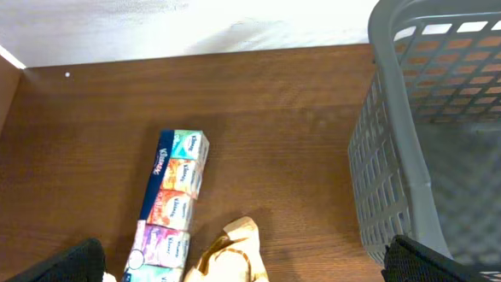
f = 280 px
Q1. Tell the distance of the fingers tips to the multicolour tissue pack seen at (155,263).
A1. 13.5 in

